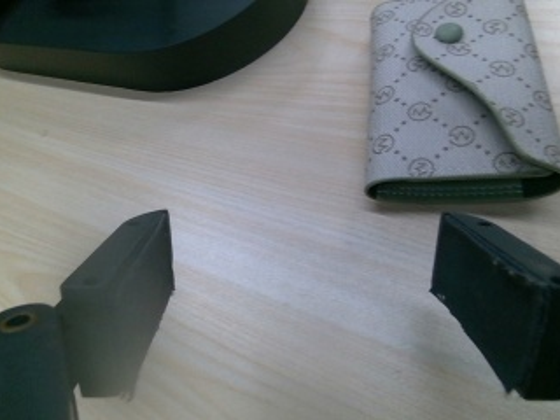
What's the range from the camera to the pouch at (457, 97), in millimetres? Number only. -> 144
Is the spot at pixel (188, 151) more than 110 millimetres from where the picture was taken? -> yes
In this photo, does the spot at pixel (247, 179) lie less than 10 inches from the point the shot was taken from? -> yes
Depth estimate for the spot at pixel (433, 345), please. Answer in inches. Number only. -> 5
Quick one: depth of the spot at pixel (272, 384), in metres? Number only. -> 0.13
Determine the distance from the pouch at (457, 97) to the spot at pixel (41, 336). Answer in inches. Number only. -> 6
